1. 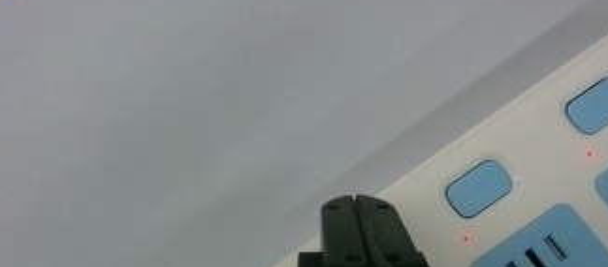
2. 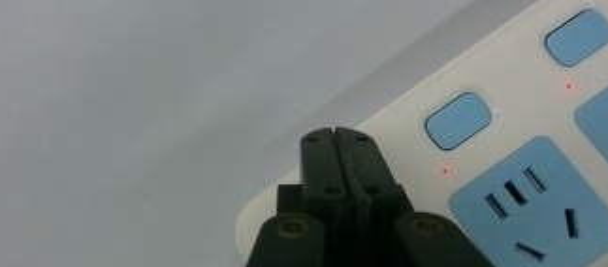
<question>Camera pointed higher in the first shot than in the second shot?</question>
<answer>yes</answer>
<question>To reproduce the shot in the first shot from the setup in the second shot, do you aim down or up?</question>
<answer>up</answer>
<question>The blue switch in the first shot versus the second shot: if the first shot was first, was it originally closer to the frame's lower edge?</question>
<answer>yes</answer>
